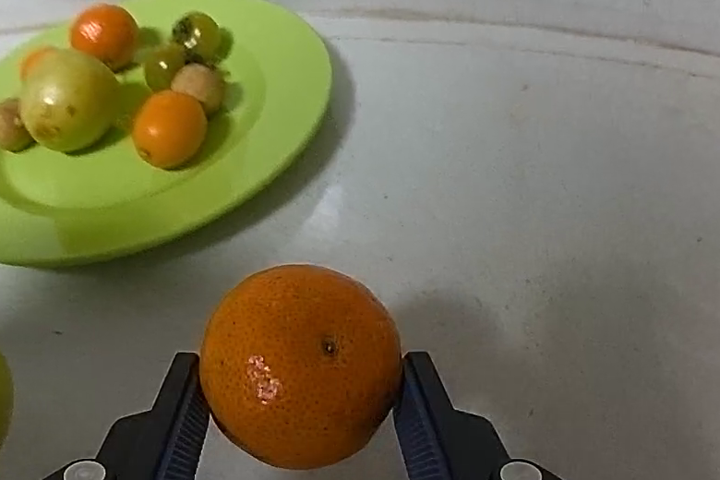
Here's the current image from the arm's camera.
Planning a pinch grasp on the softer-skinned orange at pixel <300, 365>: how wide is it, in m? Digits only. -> 0.040
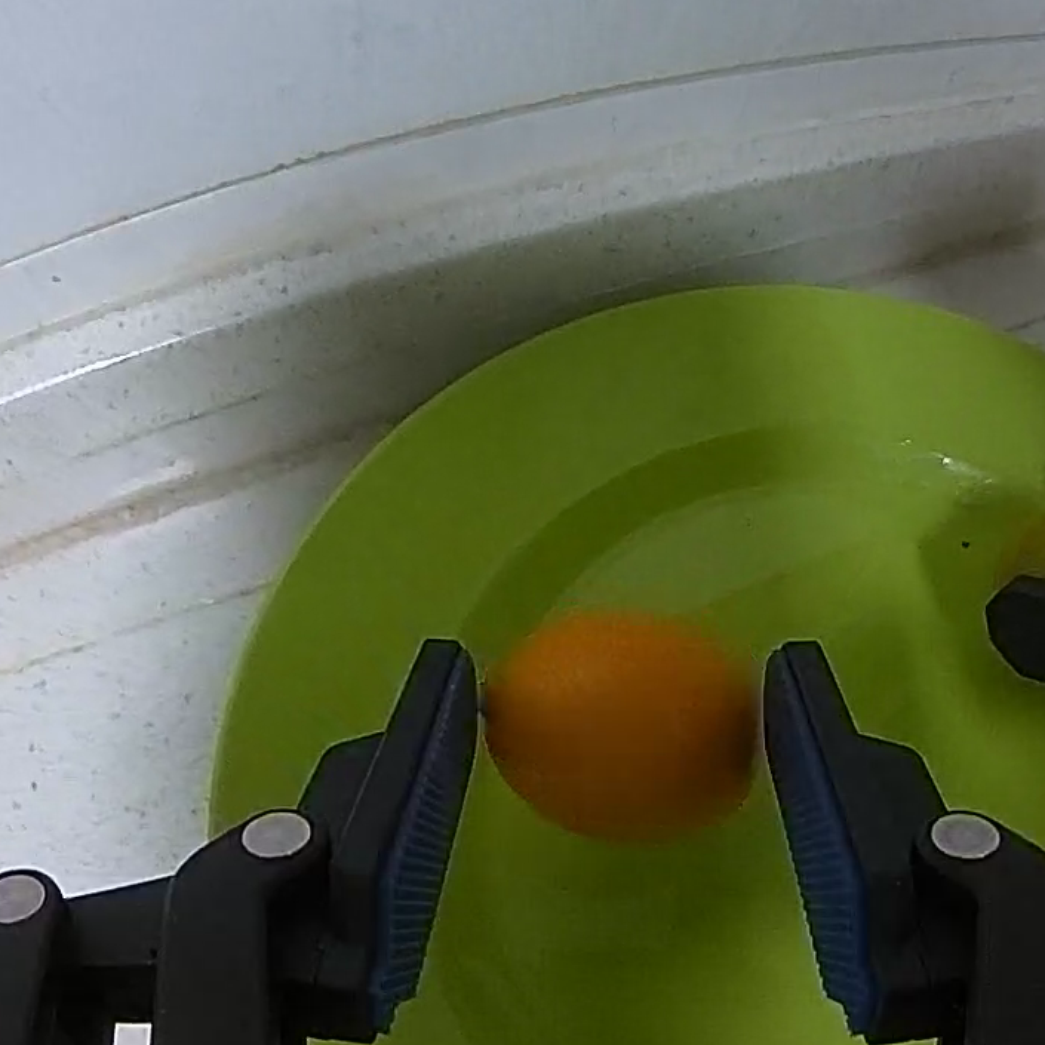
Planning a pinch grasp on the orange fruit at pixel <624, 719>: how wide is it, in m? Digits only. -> 0.034
